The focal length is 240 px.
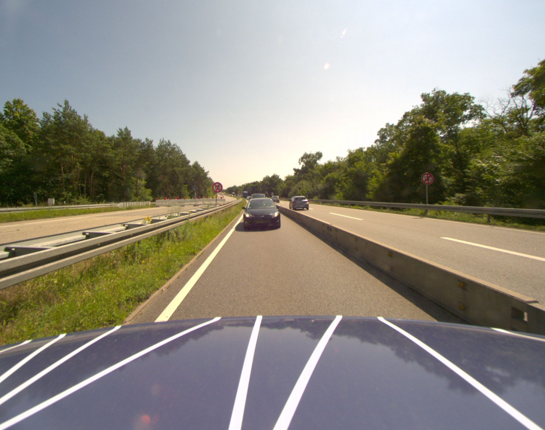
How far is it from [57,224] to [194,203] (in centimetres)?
2140

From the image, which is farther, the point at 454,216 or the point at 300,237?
the point at 454,216

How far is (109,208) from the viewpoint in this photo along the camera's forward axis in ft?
75.5

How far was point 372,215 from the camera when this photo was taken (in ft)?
58.5

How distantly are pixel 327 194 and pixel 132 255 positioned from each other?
43591mm

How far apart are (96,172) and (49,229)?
40.9 m

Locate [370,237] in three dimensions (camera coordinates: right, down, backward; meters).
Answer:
(3.66, 0.83, -9.16)

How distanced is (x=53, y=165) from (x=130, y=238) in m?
44.7

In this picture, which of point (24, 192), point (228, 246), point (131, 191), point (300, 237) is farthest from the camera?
point (131, 191)

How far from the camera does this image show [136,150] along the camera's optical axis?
1717 inches

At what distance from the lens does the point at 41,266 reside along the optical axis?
2.70 metres

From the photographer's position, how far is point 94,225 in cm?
1150

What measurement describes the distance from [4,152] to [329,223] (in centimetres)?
4359

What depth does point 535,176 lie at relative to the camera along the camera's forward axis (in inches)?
498

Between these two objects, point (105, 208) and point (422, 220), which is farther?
point (105, 208)

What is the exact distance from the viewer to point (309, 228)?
36.7ft

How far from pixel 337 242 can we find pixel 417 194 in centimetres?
2257

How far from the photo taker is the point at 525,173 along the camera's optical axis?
12.4m

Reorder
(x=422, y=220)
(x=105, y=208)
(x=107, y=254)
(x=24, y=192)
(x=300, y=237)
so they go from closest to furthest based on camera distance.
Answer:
(x=107, y=254) → (x=300, y=237) → (x=422, y=220) → (x=105, y=208) → (x=24, y=192)

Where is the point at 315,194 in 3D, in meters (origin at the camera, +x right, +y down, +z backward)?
(9.98, -5.04, -56.24)

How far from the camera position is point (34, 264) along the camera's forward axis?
9.53 ft

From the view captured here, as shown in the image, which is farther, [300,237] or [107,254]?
[300,237]

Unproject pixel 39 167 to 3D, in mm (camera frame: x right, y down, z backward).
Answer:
(-31577, -6466, -29699)
